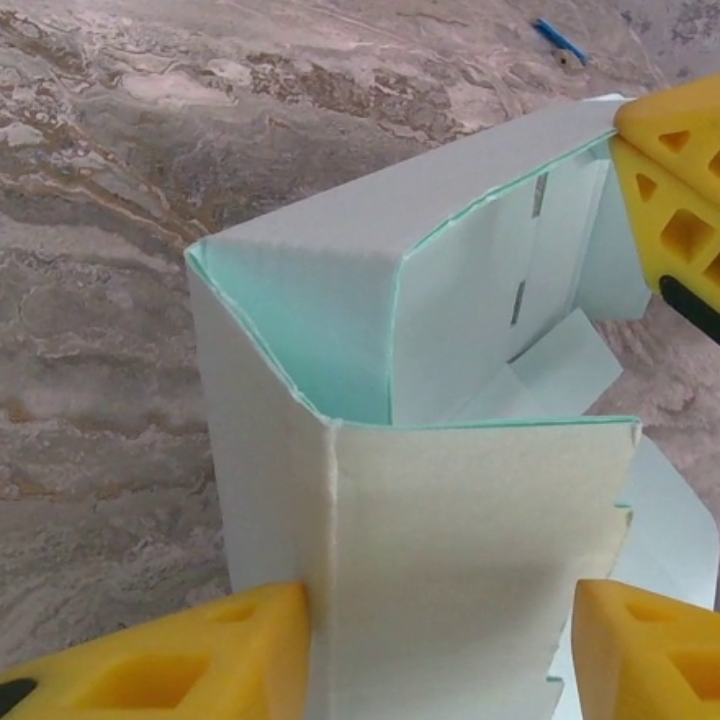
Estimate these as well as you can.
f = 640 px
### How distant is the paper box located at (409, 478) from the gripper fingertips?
Around 0.026 m.

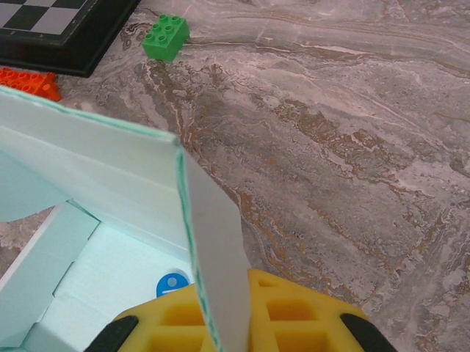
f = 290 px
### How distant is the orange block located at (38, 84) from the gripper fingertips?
Around 0.319 m.

